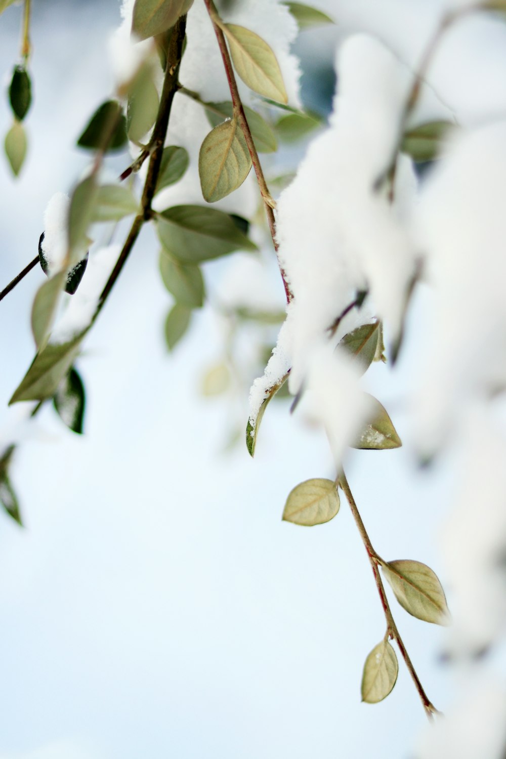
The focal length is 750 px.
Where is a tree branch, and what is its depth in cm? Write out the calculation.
Location: (382, 595)
Opposite edges: (341, 470), (430, 718)
Span in the image = √((430 − 341)² + (718 − 470)²) = 263 px
True span ≈ 7.1 cm
Depth = focal length × true span / span in the image = 750 × 7.1 / 263 = 20.2 cm
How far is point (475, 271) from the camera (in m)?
0.140
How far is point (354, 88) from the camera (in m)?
0.164
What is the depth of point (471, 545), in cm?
14.5
